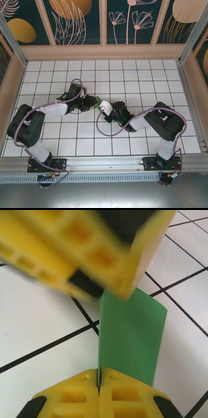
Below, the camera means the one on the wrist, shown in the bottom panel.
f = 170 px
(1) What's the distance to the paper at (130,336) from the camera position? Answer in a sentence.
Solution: The z-distance from the camera to the paper at (130,336) is 0.150 m.
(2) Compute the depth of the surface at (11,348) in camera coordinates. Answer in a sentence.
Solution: Seen from the camera, the surface at (11,348) lies at a depth of 0.123 m.
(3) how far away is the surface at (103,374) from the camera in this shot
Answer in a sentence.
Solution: The depth of the surface at (103,374) is 0.081 m.
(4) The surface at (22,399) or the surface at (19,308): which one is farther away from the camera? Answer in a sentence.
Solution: Ranking the surface at (22,399) and the surface at (19,308) by depth, the farther comes out as the surface at (19,308).
